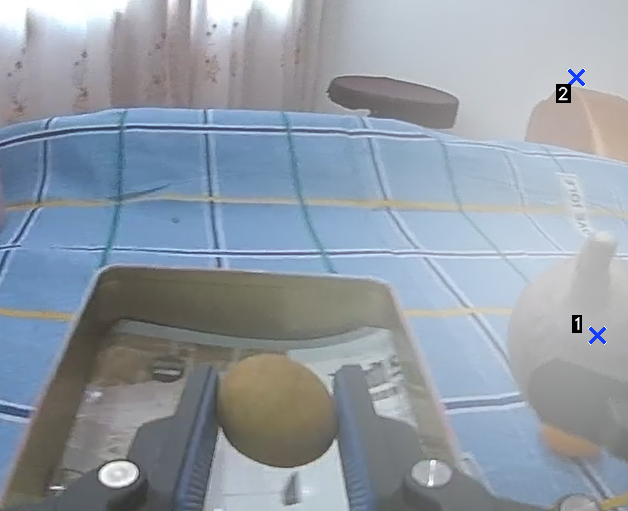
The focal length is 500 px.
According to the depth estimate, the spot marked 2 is 2.175 meters from the camera.
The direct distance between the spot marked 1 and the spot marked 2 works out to 2.613 meters.
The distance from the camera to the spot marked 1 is 0.101 meters.
